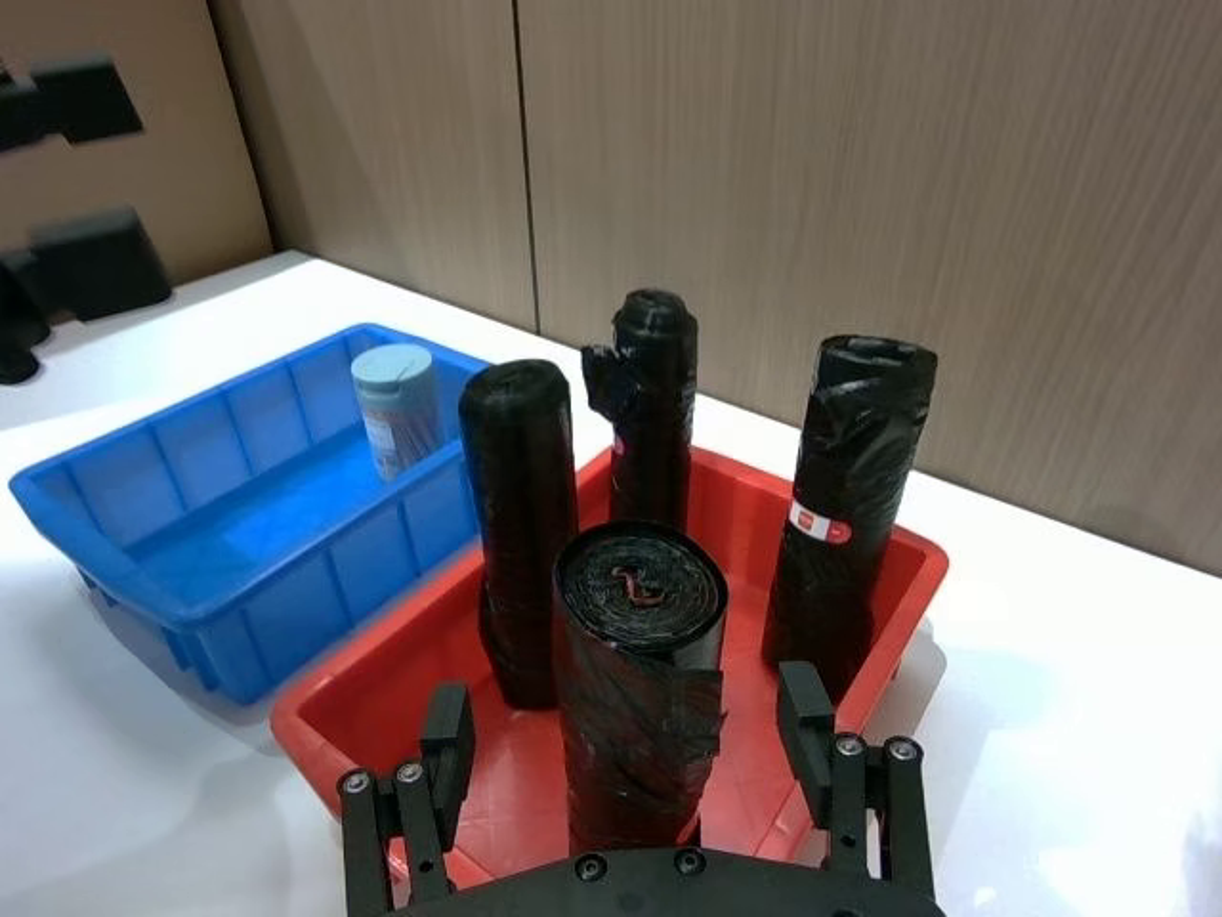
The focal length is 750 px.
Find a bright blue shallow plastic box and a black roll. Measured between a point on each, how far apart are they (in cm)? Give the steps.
Bright blue shallow plastic box: pixel (235, 520), depth: about 46.5 cm
Black roll: pixel (867, 405), depth: about 28.4 cm
Gap in the image plane: about 33.5 cm
Depth gap = 46.5 - 28.4 = 18.1 cm
Straight-line distance = sqrt(gap in the image plane^2 + depth gap^2) = sqrt(33.5^2 + 18.1^2) = 38.1 cm
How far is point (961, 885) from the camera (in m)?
0.290
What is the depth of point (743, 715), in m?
0.349
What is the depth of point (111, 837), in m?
0.307
